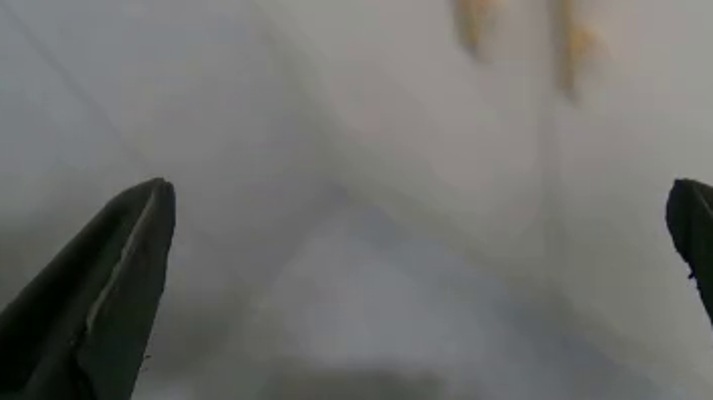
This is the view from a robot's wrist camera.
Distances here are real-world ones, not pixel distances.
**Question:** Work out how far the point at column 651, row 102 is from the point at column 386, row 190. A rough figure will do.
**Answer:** 56 centimetres

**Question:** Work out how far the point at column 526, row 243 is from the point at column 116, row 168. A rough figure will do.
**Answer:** 50 centimetres

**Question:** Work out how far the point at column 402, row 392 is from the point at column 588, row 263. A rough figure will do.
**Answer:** 34 centimetres

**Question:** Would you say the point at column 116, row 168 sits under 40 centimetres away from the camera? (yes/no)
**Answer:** no

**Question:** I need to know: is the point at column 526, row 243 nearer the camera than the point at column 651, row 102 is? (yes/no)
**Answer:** no

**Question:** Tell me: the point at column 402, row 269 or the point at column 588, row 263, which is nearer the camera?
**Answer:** the point at column 588, row 263

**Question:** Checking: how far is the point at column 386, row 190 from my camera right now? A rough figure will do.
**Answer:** 99 centimetres

